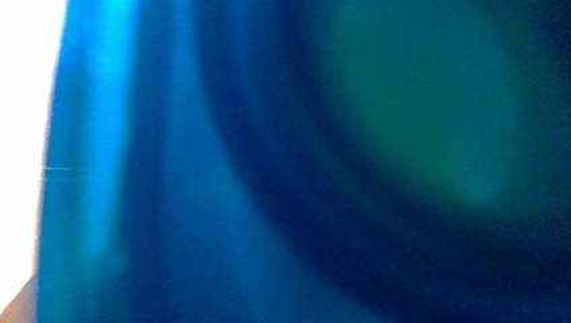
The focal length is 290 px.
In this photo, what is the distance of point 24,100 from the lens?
0.239 m

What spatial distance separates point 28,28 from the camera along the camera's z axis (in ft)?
0.857

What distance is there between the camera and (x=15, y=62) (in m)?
0.250
